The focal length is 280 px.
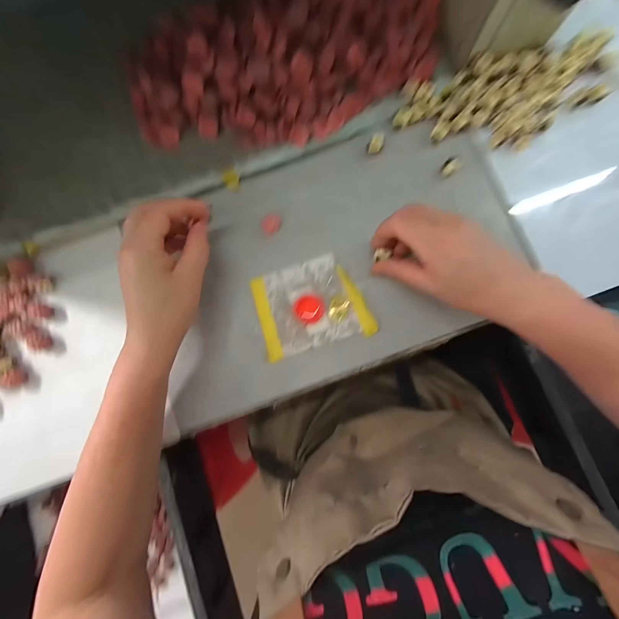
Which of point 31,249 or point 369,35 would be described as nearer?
point 369,35

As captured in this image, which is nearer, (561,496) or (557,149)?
(561,496)

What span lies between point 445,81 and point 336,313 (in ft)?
0.882

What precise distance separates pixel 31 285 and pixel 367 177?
0.384 meters

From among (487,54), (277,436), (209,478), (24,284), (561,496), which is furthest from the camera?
(209,478)

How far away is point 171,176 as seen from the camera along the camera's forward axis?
310 millimetres

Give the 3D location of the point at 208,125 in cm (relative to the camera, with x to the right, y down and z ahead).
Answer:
(-10.8, -19.7, 30.3)

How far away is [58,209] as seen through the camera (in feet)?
1.007

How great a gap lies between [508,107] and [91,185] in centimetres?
45.7

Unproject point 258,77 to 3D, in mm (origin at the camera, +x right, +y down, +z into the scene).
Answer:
(-51, -230, 281)

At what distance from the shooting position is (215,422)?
29.9 centimetres

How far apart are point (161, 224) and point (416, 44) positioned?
0.304 metres

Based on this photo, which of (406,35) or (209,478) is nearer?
(406,35)

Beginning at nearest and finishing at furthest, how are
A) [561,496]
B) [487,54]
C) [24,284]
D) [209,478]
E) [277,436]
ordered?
1. [561,496]
2. [487,54]
3. [24,284]
4. [277,436]
5. [209,478]

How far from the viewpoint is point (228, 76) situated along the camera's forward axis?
11.16 inches

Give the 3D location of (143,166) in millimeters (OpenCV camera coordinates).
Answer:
(-189, -163, 322)

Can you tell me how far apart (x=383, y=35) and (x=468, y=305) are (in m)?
0.278

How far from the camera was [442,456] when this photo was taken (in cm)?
22.2

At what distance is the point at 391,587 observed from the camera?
0.585 ft

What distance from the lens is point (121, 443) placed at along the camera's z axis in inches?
8.93

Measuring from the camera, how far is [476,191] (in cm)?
29.7

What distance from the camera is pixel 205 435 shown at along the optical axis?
627mm

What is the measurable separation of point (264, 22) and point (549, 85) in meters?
0.296
